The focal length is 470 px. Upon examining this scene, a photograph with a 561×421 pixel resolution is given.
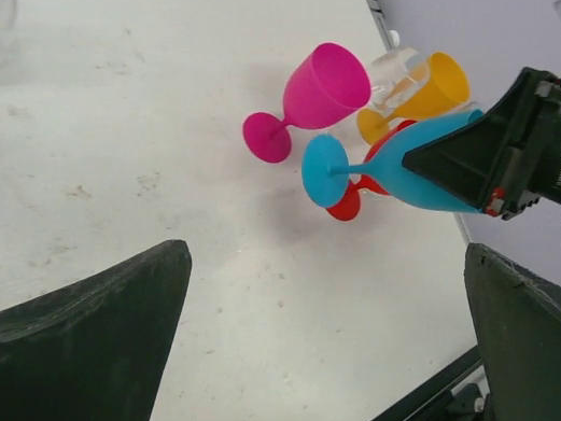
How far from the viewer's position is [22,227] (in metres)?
0.46

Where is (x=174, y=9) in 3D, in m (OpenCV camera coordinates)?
(-0.138, -0.266, 0.629)

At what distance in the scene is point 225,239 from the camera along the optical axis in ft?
1.83

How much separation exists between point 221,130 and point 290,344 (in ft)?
0.91

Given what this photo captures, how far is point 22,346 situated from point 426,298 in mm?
689

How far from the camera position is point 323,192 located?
1.538 feet

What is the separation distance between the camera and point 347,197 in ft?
2.23

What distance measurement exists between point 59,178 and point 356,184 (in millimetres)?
378

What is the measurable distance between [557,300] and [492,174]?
9.04 inches

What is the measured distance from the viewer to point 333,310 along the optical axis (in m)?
0.60

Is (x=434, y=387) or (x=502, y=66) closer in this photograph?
(x=434, y=387)

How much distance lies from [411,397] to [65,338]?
0.62 metres

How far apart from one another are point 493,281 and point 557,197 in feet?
0.67

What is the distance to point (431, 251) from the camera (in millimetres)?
744

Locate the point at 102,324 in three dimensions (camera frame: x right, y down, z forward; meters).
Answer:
(-0.036, 0.024, 0.102)

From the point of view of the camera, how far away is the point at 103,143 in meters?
0.52

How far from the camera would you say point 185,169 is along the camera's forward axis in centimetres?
56.1

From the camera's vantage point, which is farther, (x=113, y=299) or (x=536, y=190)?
(x=536, y=190)

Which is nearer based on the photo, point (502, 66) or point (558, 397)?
point (558, 397)

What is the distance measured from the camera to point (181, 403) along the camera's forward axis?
0.48 meters

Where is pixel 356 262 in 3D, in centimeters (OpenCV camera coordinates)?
(10.9, 7.3, 65.4)

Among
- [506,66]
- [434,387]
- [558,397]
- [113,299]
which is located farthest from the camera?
[506,66]

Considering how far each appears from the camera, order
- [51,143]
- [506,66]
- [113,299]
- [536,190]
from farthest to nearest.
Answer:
[506,66]
[51,143]
[536,190]
[113,299]
